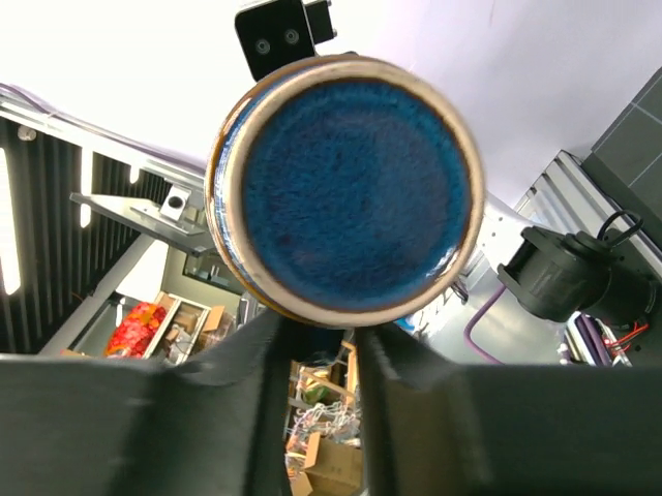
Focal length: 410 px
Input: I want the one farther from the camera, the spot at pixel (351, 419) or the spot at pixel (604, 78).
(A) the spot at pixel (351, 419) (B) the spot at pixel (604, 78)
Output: A
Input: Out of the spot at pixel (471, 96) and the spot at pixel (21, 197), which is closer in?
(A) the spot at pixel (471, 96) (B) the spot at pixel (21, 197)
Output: A
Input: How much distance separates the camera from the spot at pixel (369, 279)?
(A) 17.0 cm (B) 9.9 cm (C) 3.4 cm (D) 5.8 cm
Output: B
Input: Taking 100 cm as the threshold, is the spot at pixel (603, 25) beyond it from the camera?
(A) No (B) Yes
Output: A
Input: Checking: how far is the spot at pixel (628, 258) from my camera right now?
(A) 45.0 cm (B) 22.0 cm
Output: A
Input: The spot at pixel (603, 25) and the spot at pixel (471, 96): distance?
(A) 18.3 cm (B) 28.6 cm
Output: A
